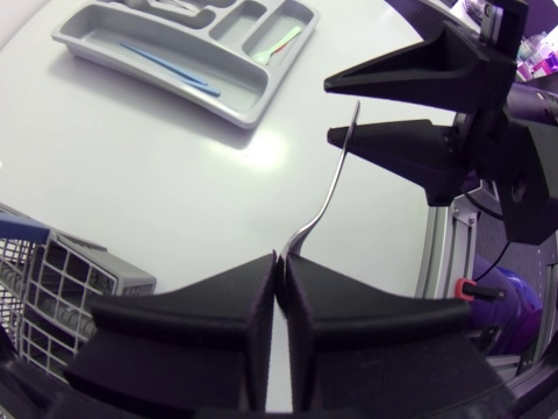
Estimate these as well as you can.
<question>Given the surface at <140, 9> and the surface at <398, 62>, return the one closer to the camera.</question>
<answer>the surface at <398, 62></answer>
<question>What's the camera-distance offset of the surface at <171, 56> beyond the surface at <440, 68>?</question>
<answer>approximately 19.2 cm</answer>
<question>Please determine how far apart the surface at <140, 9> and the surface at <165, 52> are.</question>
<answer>approximately 13.1 cm</answer>
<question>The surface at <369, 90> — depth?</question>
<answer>approximately 11.3 cm</answer>
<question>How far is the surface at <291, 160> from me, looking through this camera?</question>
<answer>approximately 31.3 cm</answer>
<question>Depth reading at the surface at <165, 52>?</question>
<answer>approximately 30.3 cm</answer>
